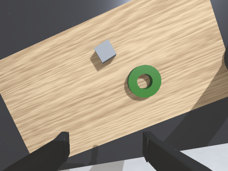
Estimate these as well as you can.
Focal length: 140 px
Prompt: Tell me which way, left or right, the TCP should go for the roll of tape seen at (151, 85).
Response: right

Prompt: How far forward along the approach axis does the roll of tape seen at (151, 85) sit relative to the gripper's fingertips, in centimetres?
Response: about 15.7 cm

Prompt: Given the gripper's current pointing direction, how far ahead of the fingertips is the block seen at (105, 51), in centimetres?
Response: about 14.7 cm

